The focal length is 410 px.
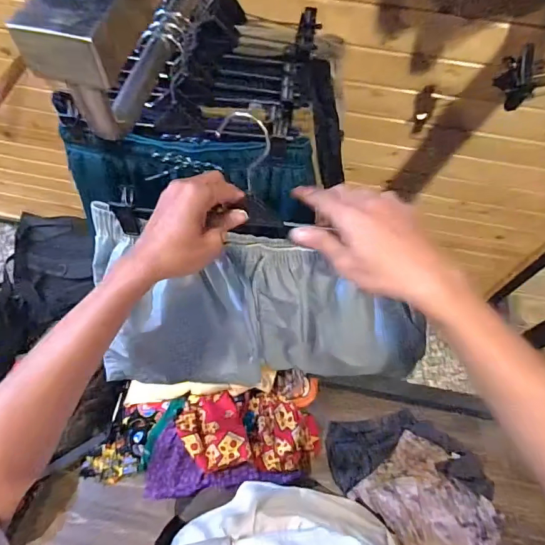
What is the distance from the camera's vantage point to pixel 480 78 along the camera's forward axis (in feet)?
2.486

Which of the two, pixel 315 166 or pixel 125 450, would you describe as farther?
pixel 125 450

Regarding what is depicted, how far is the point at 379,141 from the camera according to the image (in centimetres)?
96.4

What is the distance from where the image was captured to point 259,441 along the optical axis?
1.270 meters

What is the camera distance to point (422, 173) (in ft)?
3.202

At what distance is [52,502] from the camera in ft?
4.424

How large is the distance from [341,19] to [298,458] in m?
1.197

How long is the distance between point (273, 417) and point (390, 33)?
42.64 inches

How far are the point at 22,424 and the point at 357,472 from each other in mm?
1243

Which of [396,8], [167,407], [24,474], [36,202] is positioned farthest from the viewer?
[36,202]

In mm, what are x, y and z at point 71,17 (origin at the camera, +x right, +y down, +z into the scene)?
(-136, -173, 278)

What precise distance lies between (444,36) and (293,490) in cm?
76.7

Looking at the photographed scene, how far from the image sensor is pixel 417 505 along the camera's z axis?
50.97 inches

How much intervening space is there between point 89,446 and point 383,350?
1180 mm

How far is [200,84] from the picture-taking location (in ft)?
1.884

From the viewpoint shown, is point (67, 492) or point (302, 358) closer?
point (302, 358)

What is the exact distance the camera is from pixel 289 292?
522mm

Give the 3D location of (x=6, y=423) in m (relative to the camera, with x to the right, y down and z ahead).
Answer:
(-0.200, 0.113, 0.309)

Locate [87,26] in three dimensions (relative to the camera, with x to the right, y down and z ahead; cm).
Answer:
(-12.5, -16.5, 27.7)

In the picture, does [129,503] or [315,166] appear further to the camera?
[129,503]

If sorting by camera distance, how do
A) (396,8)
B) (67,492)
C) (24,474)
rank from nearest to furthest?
(24,474) → (396,8) → (67,492)

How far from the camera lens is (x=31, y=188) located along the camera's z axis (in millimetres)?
1498

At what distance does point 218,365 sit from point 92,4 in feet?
1.853
